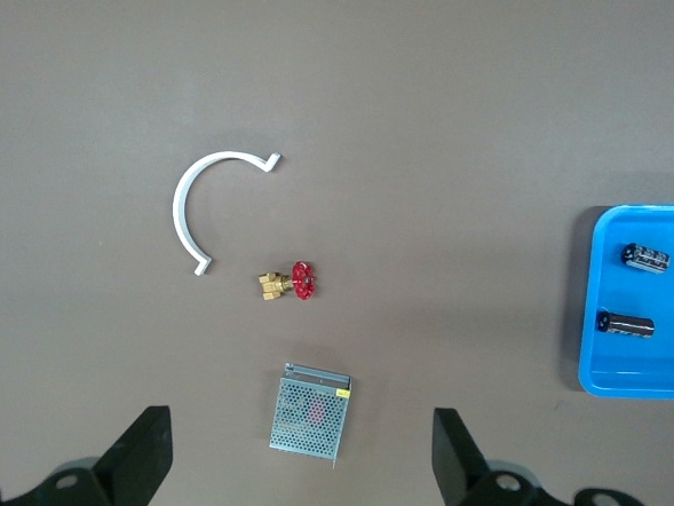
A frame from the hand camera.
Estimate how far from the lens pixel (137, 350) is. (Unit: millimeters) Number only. 655
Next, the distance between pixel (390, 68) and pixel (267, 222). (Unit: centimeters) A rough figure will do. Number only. 26
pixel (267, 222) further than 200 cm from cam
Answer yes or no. no
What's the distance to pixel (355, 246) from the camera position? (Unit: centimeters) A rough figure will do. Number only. 62
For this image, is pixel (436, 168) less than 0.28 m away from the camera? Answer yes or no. no
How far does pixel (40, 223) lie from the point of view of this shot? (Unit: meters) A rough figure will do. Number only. 0.63
